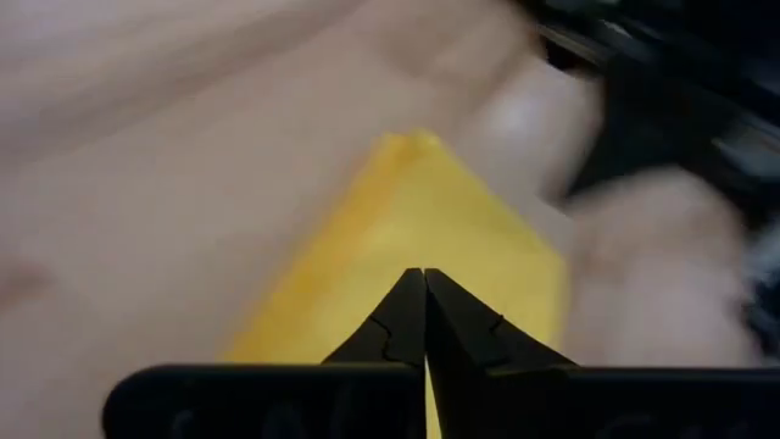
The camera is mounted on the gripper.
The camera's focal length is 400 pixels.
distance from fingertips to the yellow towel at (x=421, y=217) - 134 mm.
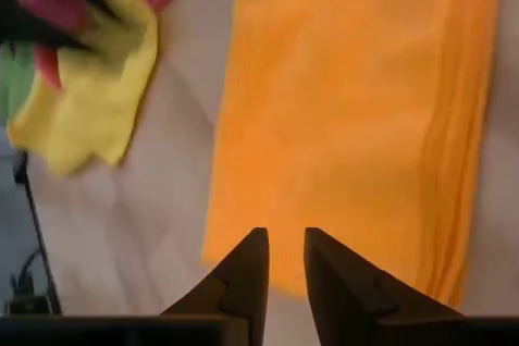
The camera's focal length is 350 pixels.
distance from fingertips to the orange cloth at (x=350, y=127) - 100 mm.
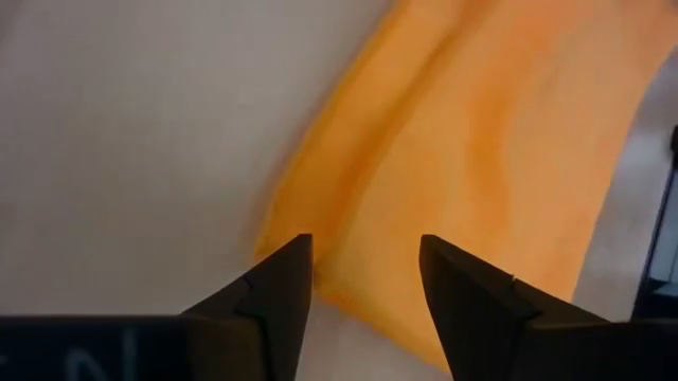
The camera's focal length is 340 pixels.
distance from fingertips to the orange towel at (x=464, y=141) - 84 mm.
